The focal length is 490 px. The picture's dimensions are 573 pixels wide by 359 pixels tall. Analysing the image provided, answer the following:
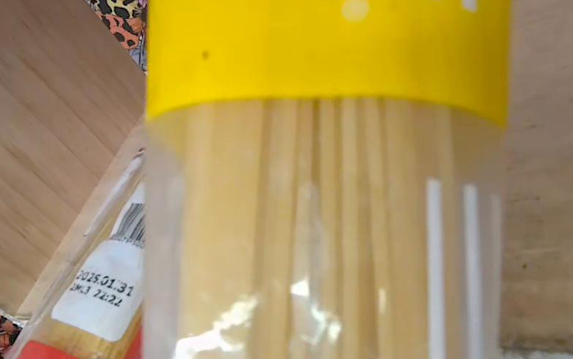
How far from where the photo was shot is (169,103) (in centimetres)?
7.5

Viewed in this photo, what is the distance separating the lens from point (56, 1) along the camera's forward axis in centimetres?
36.0

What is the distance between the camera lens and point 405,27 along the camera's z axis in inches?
2.85

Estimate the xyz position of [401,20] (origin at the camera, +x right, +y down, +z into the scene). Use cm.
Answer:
(1.7, -2.1, 7.3)

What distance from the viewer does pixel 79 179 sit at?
13.92 inches

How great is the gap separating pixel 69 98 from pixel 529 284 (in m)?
0.322

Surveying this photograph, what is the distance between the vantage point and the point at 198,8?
0.077m

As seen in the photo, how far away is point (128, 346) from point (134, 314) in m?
0.012

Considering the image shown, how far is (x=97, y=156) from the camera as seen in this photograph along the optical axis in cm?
36.7

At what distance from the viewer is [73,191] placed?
348 millimetres

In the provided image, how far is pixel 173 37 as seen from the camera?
0.078 meters

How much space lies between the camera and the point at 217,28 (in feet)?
0.246

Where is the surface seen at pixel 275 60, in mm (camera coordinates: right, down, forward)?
(-1, -15, 72)

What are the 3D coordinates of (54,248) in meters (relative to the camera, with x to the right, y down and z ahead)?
(-0.155, 0.045, 0.331)

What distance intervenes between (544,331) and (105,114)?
0.333m
